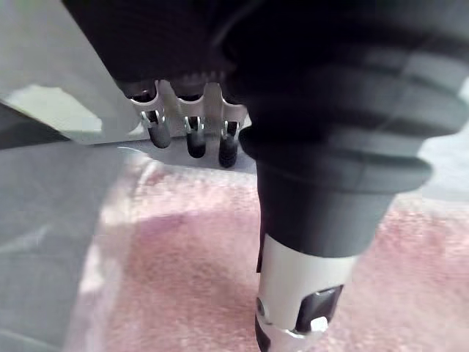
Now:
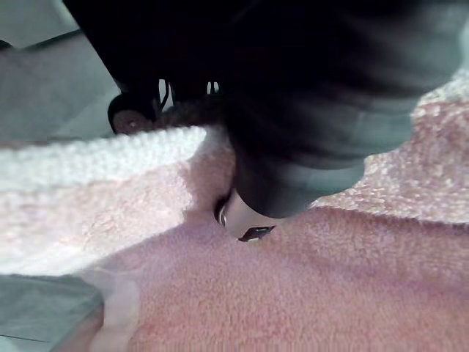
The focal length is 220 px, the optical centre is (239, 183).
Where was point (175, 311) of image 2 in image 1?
out of view
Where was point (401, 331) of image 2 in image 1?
out of view
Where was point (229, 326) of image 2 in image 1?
out of view
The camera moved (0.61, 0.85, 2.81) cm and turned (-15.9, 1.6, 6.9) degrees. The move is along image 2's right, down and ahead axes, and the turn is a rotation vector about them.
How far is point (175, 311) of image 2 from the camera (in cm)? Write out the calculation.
In image 1: out of view, so can't triangulate
Depth by eye ≈ 13.5 cm
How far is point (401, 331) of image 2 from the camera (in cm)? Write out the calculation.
In image 1: out of view, so can't triangulate
Depth by eye ≈ 11.5 cm
